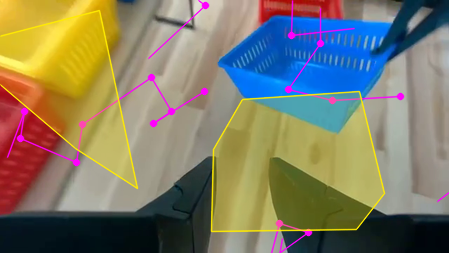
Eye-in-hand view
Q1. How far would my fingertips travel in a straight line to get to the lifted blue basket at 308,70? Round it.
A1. Measured at the fingertips, my distance to the lifted blue basket at 308,70 is 0.28 m.

